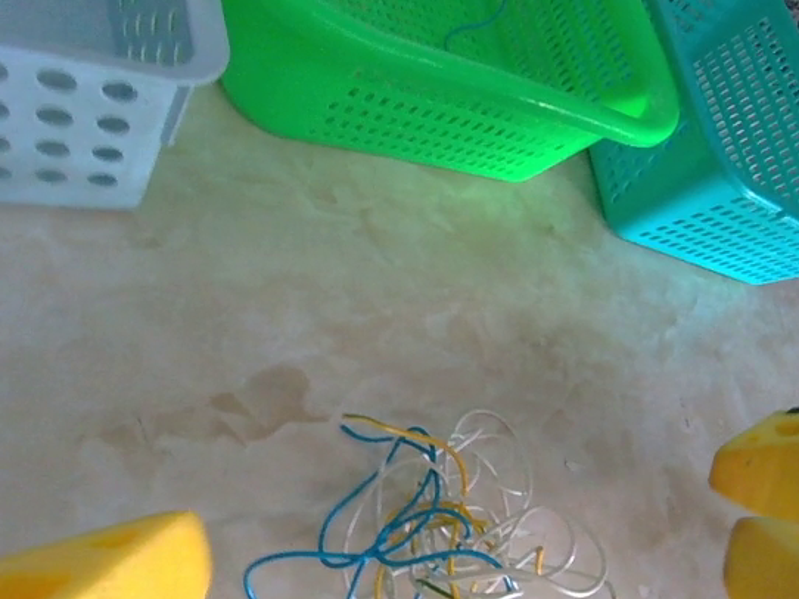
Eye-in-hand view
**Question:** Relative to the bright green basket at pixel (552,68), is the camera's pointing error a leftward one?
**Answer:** yes

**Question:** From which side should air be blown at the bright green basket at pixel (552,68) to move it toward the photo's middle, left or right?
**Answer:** right

